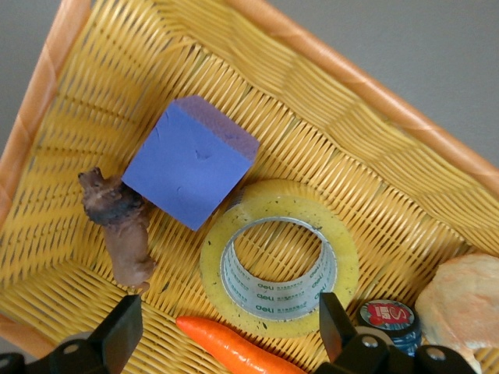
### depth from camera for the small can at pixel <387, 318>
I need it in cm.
23.2 centimeters

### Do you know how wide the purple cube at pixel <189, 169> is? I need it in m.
0.057 meters

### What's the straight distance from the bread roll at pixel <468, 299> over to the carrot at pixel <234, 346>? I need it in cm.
18.3 centimeters

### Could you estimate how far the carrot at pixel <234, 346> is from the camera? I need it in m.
0.260 meters

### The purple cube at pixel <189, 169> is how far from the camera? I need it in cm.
17.8 centimeters

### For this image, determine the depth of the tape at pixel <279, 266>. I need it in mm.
254 millimeters

